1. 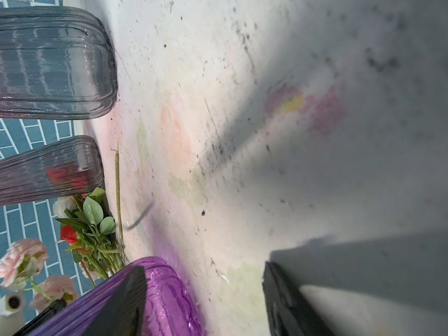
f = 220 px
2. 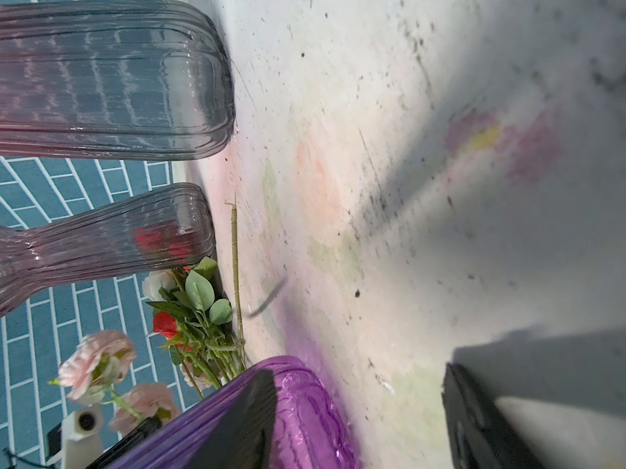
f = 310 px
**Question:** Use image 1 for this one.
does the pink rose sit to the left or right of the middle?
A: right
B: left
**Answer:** B: left

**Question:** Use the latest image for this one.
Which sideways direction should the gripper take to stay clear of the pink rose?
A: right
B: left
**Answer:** A: right

